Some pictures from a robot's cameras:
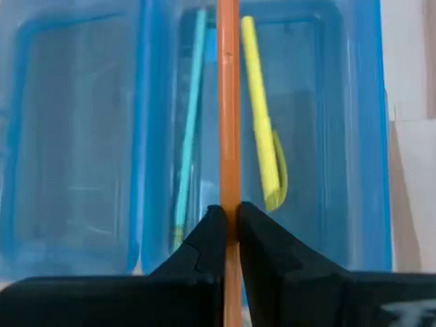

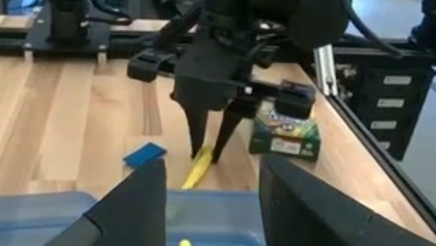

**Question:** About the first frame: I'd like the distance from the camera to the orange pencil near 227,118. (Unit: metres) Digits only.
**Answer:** 0.109

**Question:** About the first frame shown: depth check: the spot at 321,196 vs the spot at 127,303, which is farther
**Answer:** spot at 321,196

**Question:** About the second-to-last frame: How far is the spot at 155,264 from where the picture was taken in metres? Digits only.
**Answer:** 0.182

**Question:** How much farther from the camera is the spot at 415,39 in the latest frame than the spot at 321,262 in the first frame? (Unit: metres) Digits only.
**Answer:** 0.768

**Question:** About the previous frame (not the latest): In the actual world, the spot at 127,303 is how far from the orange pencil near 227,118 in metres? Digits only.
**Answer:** 0.082

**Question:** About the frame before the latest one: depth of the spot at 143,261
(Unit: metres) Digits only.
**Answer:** 0.175

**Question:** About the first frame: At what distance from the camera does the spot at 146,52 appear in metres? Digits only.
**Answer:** 0.191

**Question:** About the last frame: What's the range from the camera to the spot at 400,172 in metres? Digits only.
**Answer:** 0.519

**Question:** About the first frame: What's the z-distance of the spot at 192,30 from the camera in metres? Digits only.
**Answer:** 0.222

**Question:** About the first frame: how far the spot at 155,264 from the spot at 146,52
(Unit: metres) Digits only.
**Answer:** 0.137

